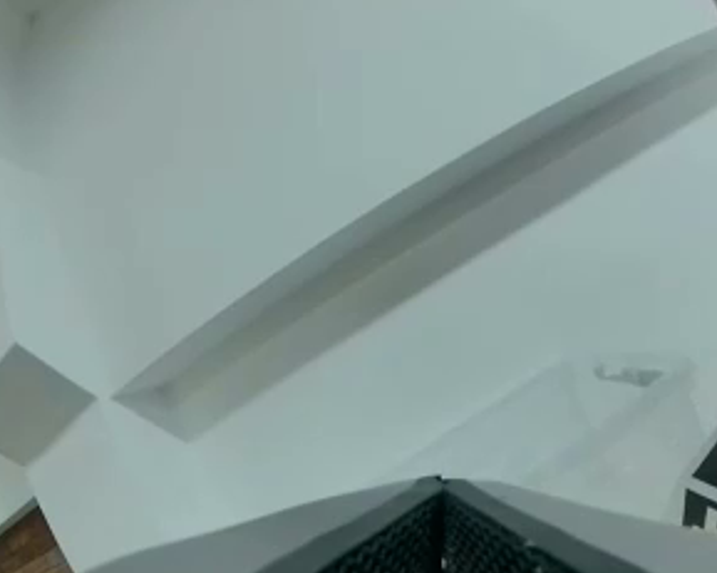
Need depth of the point at (135,321) from the camera. (in centimetres) Format: JSON
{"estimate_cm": 75.2}

Quick one: depth of the point at (398,231), in centimetres? Format: JSON
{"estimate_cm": 79.9}

between the point at (378,184) and the point at (229,8) which is further from camera
Format: JSON
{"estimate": "point at (229,8)"}

In this picture, how far from the camera is the point at (174,78), in centimetres? Format: JSON
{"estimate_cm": 83.6}

Q: distance between the point at (152,293) and the point at (398,231), in centimetres? Format: JSON
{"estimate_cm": 52.4}

the depth at the point at (167,169), in centimetres? Format: JSON
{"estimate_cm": 78.8}

